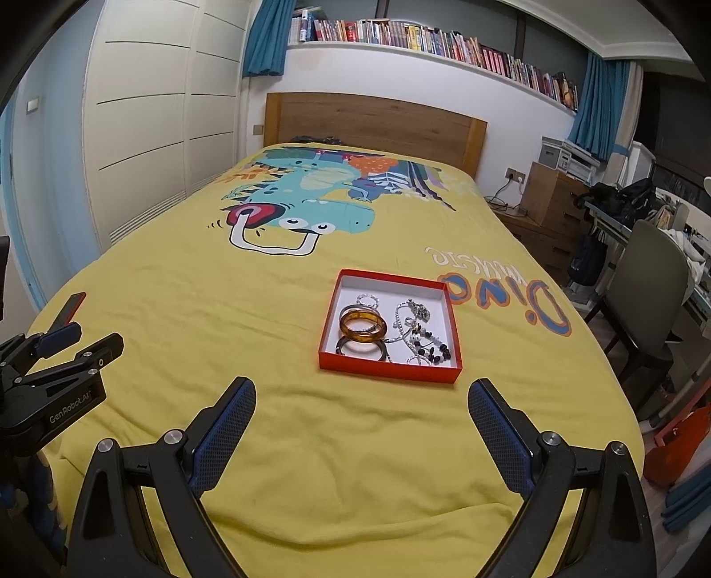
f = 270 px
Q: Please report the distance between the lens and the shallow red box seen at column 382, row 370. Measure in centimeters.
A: ~36.6 cm
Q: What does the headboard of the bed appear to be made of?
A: The headboard appears to be made of wood.
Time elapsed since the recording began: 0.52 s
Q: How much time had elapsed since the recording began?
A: 0.52 s
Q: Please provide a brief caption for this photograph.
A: Jewellery box on a dinosaur-themed bed
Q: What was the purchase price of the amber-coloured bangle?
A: The photo cannot show its price.
